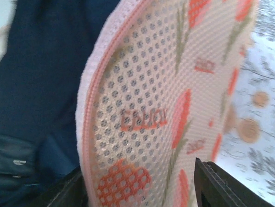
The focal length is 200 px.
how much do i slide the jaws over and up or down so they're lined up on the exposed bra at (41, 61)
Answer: Left 0.076m and up 0.040m.
